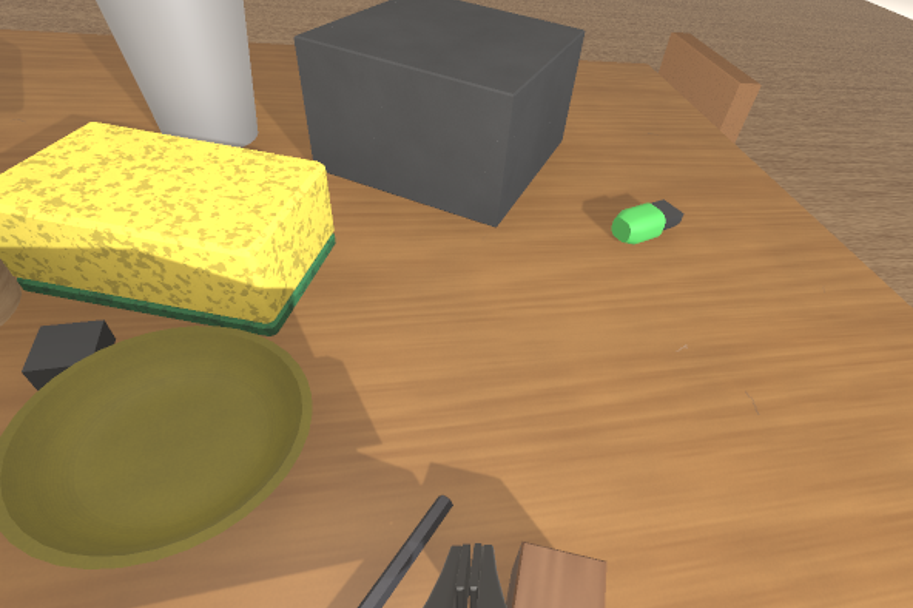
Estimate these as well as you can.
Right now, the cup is 26.3 centimetres from the gripper tips.
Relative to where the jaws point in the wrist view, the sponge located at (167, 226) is 8.9 centimetres up.
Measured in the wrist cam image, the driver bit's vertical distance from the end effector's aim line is 0.9 centimetres down.
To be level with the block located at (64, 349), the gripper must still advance 4.1 centimetres.
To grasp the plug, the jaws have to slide right.
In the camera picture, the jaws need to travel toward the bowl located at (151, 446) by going up.
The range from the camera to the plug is 25.4 centimetres.
